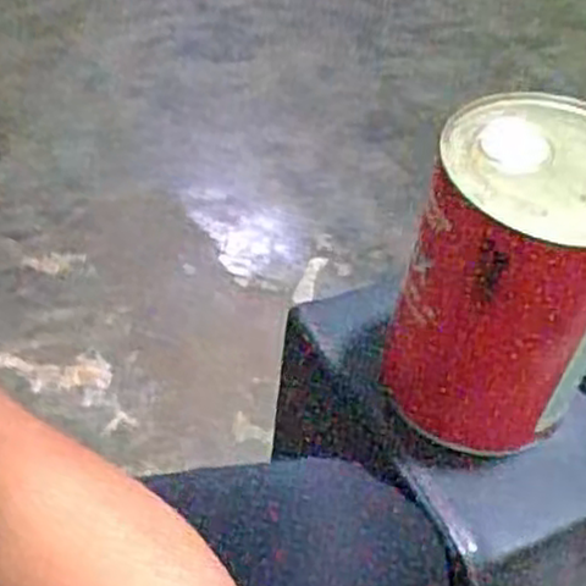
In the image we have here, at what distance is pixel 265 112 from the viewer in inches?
53.51

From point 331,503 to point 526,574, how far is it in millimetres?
104

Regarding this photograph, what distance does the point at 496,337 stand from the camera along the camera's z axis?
425 mm

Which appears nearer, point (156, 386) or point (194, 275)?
point (156, 386)

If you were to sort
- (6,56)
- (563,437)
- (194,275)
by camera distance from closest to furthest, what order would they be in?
(563,437) → (194,275) → (6,56)

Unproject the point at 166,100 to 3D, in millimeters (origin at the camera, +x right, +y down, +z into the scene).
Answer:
(-195, -296, 1395)

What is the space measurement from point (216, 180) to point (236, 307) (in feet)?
0.980

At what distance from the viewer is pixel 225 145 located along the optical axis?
1.310 metres

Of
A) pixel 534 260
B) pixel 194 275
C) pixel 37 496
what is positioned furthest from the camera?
pixel 194 275

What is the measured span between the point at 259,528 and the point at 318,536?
0.030 meters

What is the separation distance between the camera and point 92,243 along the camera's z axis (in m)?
1.135

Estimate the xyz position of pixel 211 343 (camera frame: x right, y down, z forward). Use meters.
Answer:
(-0.091, 0.057, 1.001)

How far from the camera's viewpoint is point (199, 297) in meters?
1.067

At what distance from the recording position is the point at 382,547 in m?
0.440

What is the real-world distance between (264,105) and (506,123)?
3.278 ft

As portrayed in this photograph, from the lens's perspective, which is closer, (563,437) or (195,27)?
(563,437)

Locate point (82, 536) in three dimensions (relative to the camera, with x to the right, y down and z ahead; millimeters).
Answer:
(-77, 89, 323)

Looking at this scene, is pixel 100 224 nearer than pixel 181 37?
Yes

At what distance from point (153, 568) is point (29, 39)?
1396mm

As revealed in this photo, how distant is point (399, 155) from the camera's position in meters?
1.268

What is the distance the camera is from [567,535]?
0.451 meters

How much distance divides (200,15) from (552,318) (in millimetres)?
1278

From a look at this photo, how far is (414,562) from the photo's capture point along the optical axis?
0.438m
